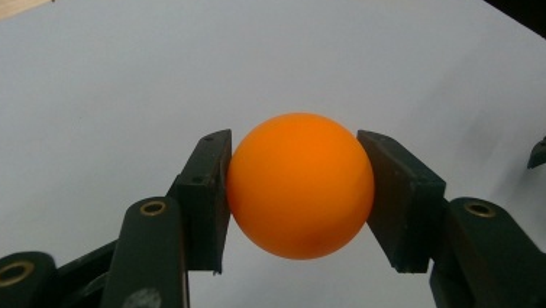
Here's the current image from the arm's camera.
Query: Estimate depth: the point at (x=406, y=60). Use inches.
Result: 12.5 in
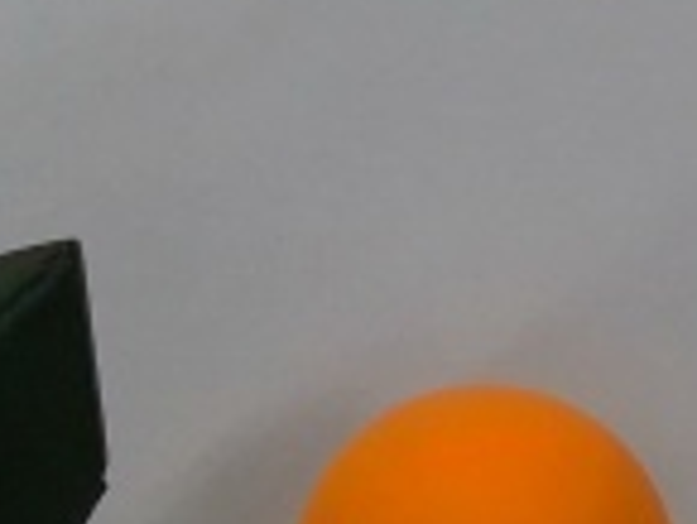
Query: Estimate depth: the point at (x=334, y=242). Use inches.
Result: 6.0 in
